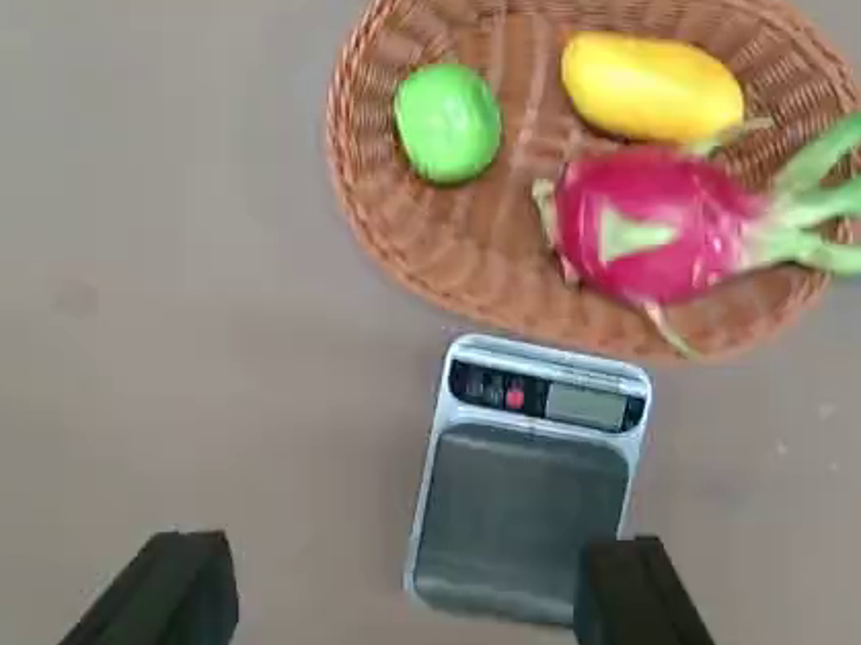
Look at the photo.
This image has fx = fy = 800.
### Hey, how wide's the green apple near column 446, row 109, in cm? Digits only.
6.4

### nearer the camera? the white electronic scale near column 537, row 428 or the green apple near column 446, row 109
green apple

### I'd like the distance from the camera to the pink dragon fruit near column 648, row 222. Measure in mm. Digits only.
444

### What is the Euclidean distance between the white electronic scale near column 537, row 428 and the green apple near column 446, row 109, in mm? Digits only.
231

